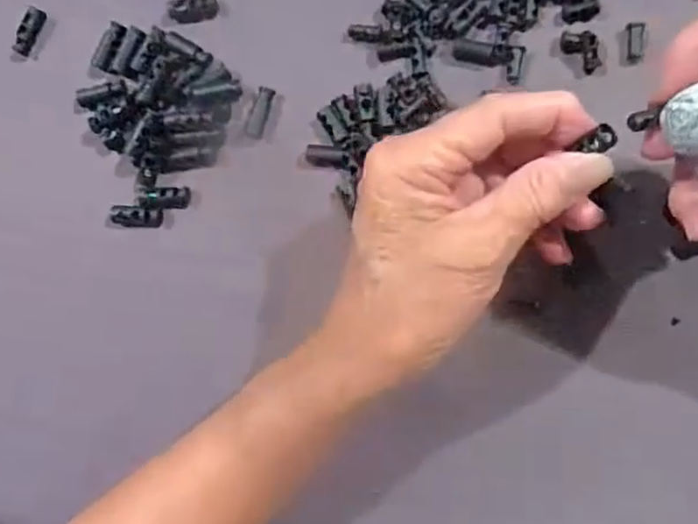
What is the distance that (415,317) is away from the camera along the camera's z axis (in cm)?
22.2

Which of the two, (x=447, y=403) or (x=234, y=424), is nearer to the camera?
(x=234, y=424)

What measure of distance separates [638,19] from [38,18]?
29.9 cm

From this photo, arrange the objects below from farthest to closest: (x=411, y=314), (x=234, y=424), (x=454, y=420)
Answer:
(x=454, y=420), (x=234, y=424), (x=411, y=314)

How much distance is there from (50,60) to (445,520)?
1.328 feet

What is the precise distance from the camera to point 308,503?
301 mm

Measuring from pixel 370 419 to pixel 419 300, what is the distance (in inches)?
4.05

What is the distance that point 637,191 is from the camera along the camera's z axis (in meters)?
0.285

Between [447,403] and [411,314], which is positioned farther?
[447,403]

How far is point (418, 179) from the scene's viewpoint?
22.5 centimetres

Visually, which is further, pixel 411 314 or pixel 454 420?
pixel 454 420

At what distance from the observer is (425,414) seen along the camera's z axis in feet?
0.987

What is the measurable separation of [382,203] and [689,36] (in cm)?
11.2

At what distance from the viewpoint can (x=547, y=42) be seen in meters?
0.301

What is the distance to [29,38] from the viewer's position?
0.342 meters

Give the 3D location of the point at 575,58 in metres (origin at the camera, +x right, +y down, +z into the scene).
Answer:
(0.106, -0.095, 0.300)

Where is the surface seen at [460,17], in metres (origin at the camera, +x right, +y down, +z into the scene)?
(0.052, -0.115, 0.303)

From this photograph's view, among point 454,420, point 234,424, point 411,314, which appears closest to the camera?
point 411,314

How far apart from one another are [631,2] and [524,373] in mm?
179

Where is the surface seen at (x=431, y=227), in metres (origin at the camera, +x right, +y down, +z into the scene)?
(0.029, -0.012, 0.225)

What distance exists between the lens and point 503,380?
298 mm

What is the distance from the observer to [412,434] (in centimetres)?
30.1
